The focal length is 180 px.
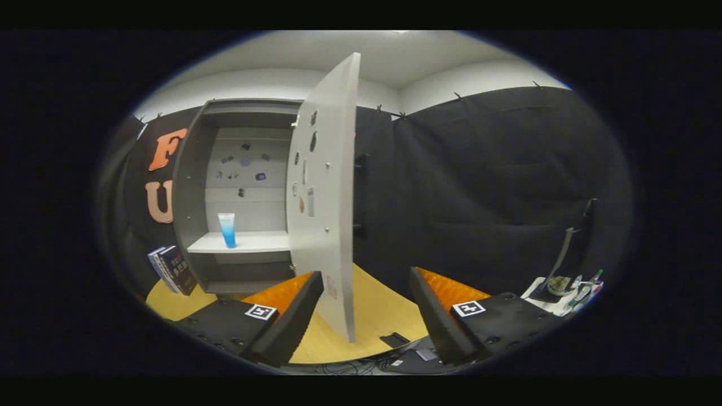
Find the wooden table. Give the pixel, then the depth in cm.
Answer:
(373, 316), 56.6 cm

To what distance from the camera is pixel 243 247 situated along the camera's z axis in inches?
20.82

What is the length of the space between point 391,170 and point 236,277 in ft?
3.961

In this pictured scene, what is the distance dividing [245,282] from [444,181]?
1.173 meters

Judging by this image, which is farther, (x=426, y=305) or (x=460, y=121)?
(x=460, y=121)

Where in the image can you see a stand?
(564,287)

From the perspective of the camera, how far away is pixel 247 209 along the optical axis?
0.738m

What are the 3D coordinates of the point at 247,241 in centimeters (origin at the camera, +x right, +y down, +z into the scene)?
(-45.2, 13.9, 60.5)

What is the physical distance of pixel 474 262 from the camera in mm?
845

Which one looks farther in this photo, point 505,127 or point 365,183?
point 365,183

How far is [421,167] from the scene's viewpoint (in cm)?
107.2

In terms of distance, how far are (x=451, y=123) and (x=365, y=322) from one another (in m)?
1.213

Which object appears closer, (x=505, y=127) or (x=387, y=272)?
(x=505, y=127)

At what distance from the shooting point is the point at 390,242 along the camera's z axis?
1275 mm

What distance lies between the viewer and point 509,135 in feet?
2.125

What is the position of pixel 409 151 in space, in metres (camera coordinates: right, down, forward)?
(0.291, -0.442, 1.129)

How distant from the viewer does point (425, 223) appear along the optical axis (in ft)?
3.540

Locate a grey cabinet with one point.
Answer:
[192,186]

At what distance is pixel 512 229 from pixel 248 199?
4.206ft

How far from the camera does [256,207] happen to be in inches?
29.92
